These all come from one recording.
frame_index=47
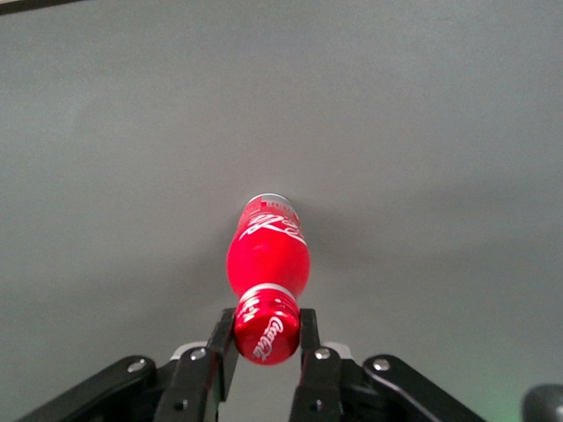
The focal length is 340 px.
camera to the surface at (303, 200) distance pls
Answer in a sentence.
In camera coordinates, the surface at (303, 200) has a depth of 31.6cm.
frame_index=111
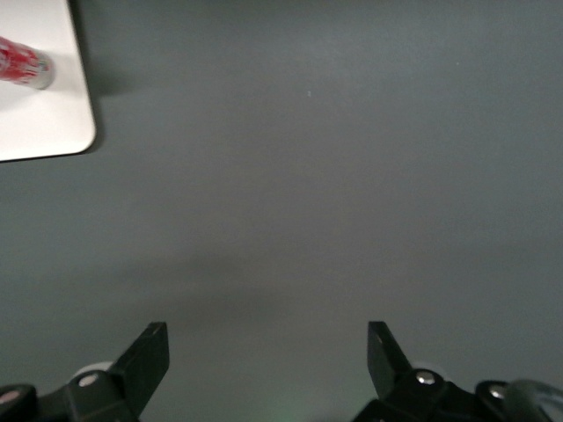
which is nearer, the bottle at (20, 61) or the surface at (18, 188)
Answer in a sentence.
Of the bottle at (20, 61) and the surface at (18, 188), the camera is closer to the bottle at (20, 61).
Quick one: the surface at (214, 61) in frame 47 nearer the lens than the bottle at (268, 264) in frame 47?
No.
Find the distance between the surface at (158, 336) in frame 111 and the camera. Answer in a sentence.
The distance from the camera to the surface at (158, 336) in frame 111 is 13.3cm.
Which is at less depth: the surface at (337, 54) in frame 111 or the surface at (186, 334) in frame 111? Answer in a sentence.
In the comparison between the surface at (337, 54) in frame 111 and the surface at (186, 334) in frame 111, the closer to the camera is the surface at (337, 54) in frame 111.
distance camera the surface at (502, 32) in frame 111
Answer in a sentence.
The estimated depth of the surface at (502, 32) in frame 111 from the camera is 49.4cm.
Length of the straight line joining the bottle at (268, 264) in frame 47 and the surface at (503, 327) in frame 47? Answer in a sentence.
A string stretched from the bottle at (268, 264) in frame 47 to the surface at (503, 327) in frame 47 would measure 31.4cm.
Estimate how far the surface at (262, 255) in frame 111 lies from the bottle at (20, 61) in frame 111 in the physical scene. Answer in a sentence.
A straight line from the bottle at (20, 61) in frame 111 to the surface at (262, 255) in frame 111 would be 40.6cm long.
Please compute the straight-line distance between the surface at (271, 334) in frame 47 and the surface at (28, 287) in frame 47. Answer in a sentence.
The surface at (271, 334) in frame 47 and the surface at (28, 287) in frame 47 sit about 29.7cm from each other.
